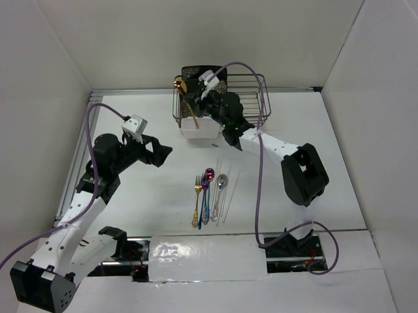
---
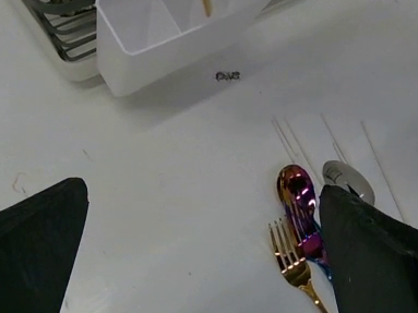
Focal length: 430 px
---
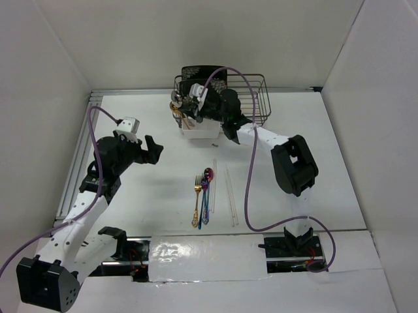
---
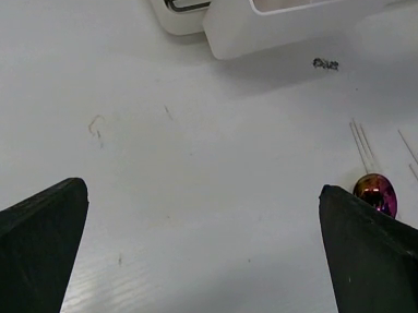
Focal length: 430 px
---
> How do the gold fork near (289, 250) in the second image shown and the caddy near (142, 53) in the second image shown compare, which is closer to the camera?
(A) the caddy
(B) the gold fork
A
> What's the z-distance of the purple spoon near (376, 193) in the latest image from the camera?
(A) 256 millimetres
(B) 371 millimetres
B
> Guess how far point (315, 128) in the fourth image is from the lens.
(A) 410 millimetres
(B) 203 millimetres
A
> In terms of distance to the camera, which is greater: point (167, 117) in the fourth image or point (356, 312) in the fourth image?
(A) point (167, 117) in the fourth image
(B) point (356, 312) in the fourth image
A
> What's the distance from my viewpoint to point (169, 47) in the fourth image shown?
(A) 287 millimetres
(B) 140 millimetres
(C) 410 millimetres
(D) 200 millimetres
C
